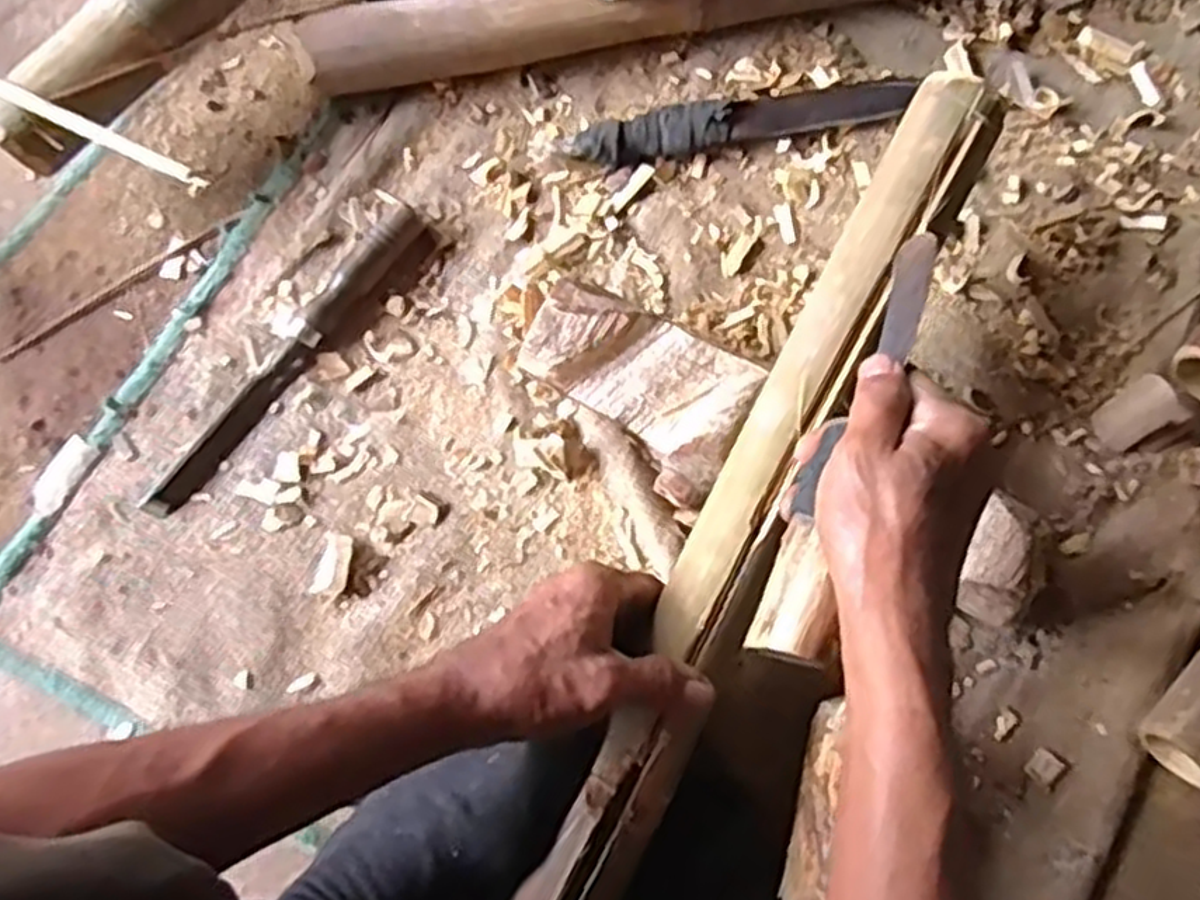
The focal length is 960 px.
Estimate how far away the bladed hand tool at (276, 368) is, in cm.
60.7
